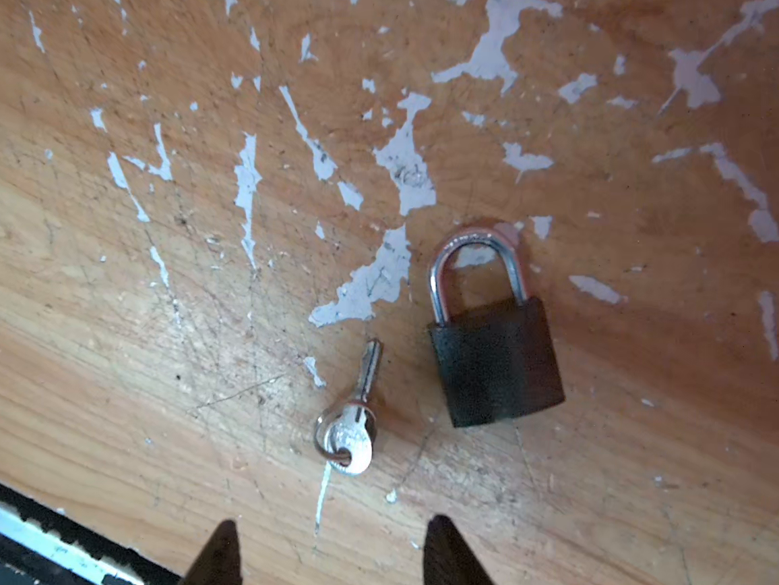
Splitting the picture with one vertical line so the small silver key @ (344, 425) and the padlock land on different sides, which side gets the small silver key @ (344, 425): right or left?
left
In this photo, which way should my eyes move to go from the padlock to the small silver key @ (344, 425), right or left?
left
